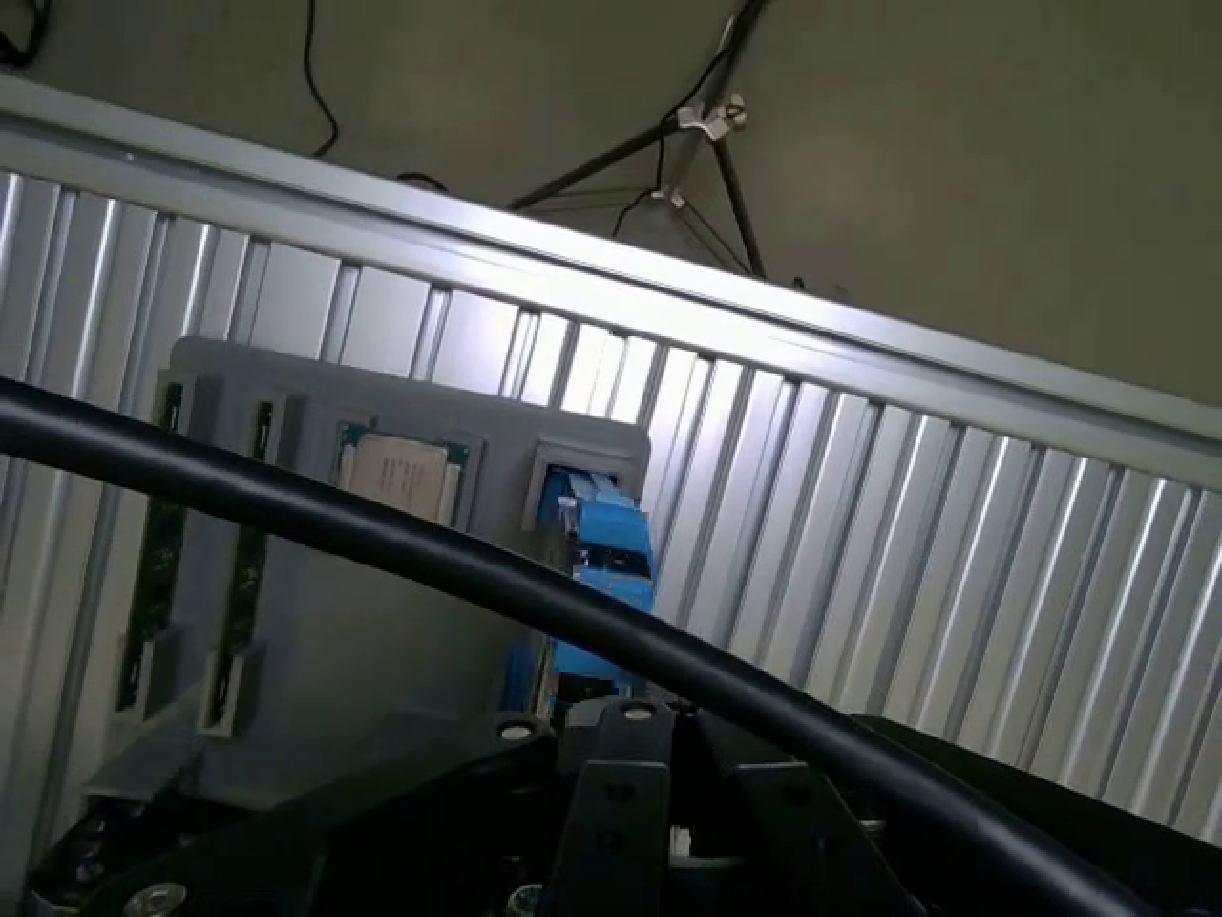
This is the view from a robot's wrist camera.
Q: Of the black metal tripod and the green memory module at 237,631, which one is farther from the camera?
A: The black metal tripod
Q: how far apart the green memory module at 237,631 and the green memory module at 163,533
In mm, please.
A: 49 mm
